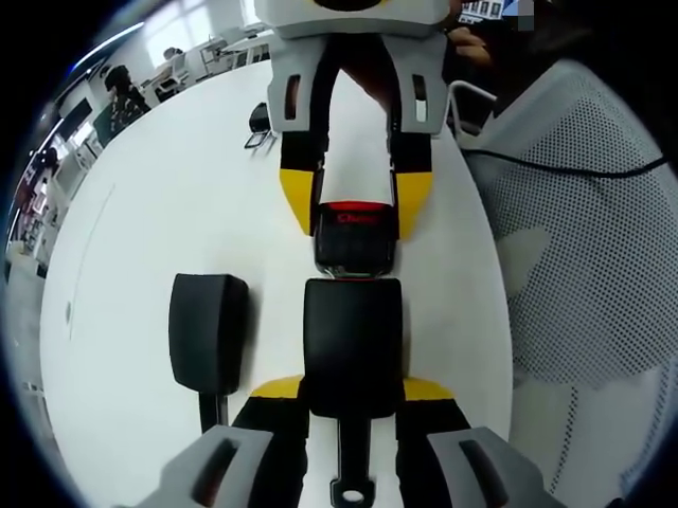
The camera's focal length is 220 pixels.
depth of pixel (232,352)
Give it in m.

~0.114 metres.

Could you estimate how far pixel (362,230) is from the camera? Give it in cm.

~13.3 centimetres.

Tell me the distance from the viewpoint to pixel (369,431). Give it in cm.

~9.6 centimetres.

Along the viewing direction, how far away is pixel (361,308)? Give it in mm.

~108 millimetres.

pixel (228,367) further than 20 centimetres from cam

No.

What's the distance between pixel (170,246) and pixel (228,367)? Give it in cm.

~13.4 centimetres.

